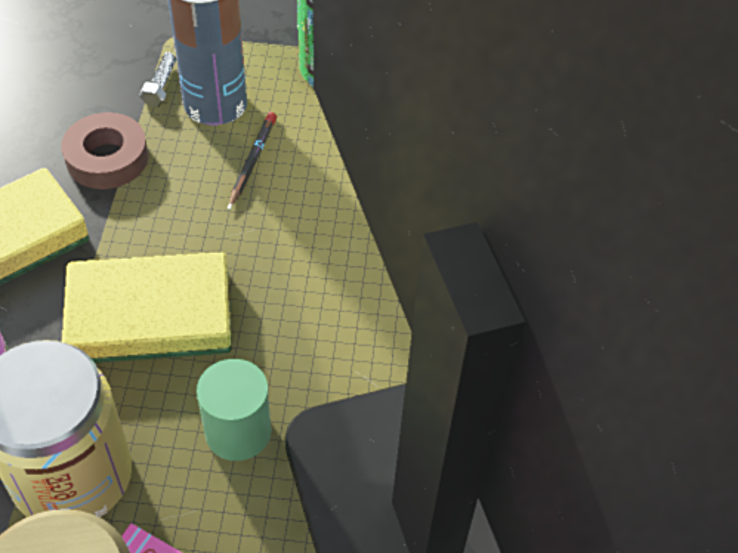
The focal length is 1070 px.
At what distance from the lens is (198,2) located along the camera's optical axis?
77.8 centimetres

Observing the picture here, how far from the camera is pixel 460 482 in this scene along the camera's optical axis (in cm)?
54.4

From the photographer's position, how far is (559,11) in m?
0.343

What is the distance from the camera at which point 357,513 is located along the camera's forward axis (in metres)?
0.671

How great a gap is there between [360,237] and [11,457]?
1.058 feet

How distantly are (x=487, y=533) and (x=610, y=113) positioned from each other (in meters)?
0.401

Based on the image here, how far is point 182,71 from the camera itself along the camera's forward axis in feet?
2.769

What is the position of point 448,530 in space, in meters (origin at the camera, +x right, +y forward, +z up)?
(0.044, 0.591, -0.141)

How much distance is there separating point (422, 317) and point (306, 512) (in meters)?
0.229

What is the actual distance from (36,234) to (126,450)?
198 millimetres

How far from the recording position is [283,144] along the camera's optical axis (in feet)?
2.869

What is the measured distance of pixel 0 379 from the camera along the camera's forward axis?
609 mm

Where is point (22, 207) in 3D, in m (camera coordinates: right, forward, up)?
(-0.257, 0.791, 0.051)

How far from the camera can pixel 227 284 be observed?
0.759m

